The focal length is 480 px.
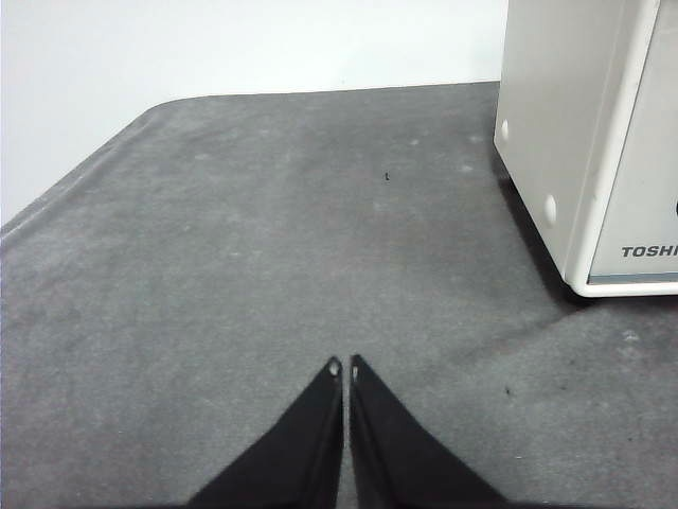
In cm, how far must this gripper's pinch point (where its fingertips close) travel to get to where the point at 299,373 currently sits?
14.7

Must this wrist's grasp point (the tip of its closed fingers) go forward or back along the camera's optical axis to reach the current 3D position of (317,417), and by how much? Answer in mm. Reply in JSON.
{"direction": "back", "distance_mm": 45}

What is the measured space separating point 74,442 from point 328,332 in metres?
0.146

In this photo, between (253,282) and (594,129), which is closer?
(594,129)

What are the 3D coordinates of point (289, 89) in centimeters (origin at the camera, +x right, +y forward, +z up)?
(-8.4, 70.3, 24.1)

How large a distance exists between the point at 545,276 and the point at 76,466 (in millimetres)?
293

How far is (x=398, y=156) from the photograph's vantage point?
1.646 feet

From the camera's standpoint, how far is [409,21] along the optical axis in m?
0.644

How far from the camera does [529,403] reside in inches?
9.63

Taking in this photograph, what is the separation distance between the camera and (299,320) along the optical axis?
30.7cm

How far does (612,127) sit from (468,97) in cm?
44.7

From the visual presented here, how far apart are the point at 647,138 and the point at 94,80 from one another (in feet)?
2.400

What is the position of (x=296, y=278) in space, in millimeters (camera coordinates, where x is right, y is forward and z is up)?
(-37, 345, -17)

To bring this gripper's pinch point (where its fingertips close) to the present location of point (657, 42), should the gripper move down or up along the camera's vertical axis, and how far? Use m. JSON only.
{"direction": "up", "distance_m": 0.110}

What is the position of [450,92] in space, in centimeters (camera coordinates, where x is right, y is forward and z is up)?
(14.0, 65.4, 22.0)

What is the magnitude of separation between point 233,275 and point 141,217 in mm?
140

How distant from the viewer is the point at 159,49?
0.678m

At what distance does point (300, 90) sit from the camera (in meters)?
0.702

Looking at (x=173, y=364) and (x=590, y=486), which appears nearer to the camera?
(x=590, y=486)

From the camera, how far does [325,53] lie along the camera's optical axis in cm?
67.2

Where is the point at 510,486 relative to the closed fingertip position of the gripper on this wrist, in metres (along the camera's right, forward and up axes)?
(0.071, 0.078, -0.074)

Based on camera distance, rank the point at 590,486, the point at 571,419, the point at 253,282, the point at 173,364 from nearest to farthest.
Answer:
the point at 590,486
the point at 571,419
the point at 173,364
the point at 253,282

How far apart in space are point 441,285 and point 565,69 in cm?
14.7

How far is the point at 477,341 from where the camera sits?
0.921 ft

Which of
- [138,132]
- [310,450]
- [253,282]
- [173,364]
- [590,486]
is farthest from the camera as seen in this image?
[138,132]

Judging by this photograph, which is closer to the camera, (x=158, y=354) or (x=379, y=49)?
(x=158, y=354)

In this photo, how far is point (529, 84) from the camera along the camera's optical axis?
1.055 feet
